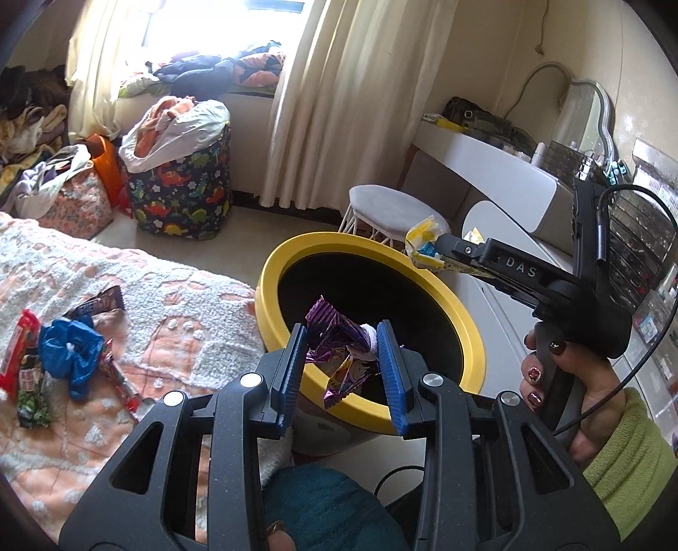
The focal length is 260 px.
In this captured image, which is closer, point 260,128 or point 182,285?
point 182,285

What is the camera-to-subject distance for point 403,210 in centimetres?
78.1

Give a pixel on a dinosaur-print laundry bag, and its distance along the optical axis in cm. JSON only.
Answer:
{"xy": [182, 187], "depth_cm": 85.5}

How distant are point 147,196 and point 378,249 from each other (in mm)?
1012

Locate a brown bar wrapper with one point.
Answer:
(100, 303)

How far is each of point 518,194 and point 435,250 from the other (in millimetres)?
467

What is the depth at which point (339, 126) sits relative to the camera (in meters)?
1.07

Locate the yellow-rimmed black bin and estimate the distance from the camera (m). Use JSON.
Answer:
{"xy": [441, 293], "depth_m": 0.346}

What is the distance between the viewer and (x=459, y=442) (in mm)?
49

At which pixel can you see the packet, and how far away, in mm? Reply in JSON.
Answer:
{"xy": [424, 242], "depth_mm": 220}

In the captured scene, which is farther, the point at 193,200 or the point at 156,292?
the point at 193,200

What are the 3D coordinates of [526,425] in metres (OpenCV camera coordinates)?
(0.053, 0.044, 0.050)

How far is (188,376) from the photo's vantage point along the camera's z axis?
0.596 ft

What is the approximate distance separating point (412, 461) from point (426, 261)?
0.63 m

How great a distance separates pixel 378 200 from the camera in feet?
2.60

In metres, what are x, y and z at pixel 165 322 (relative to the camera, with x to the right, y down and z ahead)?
(-0.168, 0.050, 0.209)

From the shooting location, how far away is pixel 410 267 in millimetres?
369

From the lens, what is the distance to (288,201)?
1.23m

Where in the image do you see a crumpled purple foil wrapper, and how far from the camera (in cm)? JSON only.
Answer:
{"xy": [335, 339], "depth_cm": 11.4}

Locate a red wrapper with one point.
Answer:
(19,348)

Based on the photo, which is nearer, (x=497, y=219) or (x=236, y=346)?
(x=236, y=346)

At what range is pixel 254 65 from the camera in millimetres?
946

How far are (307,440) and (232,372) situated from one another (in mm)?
139
